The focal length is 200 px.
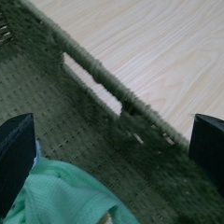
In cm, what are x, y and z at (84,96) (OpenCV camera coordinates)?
(-2.9, -1.6, 20.9)

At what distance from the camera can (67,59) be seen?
0.302 meters

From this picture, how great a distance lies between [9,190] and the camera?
70mm

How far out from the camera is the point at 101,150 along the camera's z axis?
0.235 metres

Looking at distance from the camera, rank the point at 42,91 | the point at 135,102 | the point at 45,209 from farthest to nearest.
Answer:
the point at 42,91 > the point at 45,209 > the point at 135,102

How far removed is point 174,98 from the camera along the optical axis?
0.286 metres

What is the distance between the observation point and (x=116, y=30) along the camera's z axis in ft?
1.120

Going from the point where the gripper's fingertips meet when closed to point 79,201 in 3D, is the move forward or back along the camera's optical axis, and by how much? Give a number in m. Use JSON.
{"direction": "forward", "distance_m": 0.045}

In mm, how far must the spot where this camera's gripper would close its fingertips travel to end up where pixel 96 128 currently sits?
131

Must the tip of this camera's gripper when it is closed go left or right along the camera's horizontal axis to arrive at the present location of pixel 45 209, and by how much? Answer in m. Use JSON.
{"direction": "left", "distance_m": 0.056}

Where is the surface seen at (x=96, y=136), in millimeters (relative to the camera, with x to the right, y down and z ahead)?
(-19, 30, 243)

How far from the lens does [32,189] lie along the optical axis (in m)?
0.163

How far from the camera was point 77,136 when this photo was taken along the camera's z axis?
0.789ft

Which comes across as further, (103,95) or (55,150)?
(103,95)

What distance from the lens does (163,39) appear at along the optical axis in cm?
34.0

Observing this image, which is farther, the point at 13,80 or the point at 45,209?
the point at 13,80

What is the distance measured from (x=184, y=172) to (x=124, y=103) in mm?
64

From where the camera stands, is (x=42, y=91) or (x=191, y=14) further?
(x=191, y=14)

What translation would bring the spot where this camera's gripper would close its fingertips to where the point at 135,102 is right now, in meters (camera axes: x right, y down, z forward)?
(0.016, -0.014, 0.024)

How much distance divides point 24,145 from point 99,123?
144 millimetres

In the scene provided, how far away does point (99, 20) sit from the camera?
351 millimetres

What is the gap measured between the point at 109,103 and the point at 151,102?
0.057 meters

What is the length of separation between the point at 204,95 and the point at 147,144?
17.3cm

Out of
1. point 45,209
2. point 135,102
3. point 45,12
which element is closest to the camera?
point 135,102

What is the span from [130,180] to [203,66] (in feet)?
0.687

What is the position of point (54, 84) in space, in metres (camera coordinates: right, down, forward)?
(-0.078, -0.038, 0.271)

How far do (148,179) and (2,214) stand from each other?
0.176 meters
